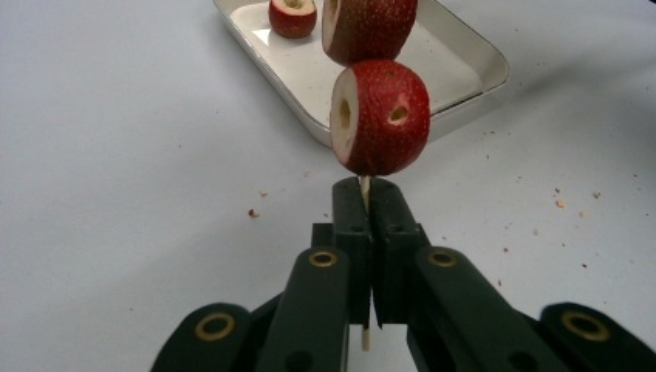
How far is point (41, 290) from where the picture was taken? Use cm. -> 11 centimetres
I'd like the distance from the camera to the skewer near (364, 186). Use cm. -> 9 centimetres
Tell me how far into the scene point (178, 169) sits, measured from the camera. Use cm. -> 15 centimetres
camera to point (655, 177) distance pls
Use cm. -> 21 centimetres
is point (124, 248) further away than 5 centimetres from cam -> yes
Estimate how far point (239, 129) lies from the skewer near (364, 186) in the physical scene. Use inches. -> 4 inches
